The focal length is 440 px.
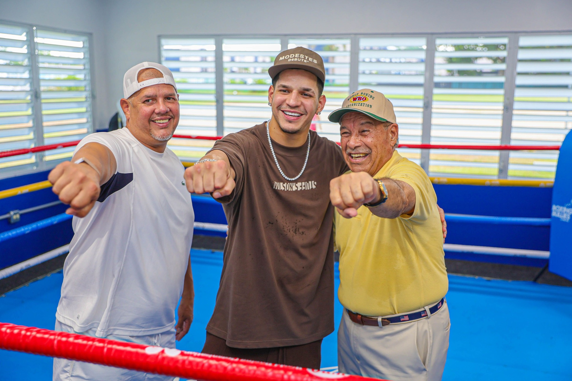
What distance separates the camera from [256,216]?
1.40m

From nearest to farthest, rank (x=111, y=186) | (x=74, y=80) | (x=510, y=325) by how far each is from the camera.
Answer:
(x=111, y=186)
(x=510, y=325)
(x=74, y=80)

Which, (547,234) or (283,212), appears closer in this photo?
(283,212)

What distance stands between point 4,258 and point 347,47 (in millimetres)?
4001

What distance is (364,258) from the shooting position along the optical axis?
1.41 meters

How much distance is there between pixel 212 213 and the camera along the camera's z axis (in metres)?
4.73

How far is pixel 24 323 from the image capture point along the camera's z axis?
277cm

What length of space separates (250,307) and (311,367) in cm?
32

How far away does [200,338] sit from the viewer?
8.70ft

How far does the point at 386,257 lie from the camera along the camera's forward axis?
138 cm

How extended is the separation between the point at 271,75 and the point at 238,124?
3892 mm

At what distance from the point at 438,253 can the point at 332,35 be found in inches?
156

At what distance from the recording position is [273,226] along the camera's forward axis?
1.41m

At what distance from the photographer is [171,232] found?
1.55 metres

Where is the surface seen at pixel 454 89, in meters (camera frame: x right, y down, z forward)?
(1.83, -1.09, 4.72)

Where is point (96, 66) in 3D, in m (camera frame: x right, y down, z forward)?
(-2.35, -1.55, 5.43)

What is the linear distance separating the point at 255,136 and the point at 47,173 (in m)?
3.74

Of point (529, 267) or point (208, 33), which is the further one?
point (208, 33)

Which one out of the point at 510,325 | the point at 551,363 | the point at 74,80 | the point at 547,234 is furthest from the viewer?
the point at 74,80

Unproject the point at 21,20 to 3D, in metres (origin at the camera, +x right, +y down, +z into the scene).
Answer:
(-2.59, -1.66, 4.26)

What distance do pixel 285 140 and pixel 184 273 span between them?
657 mm

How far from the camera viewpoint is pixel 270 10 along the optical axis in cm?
503

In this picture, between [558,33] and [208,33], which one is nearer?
[558,33]
